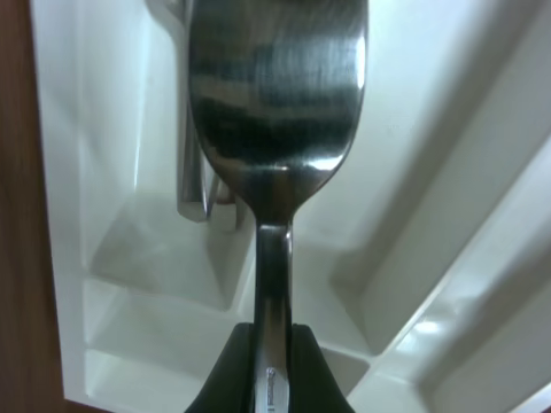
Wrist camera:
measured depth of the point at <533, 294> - 25.5 centimeters
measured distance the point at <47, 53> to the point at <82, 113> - 2.9 centimeters
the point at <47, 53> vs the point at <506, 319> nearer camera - The point at <47, 53>
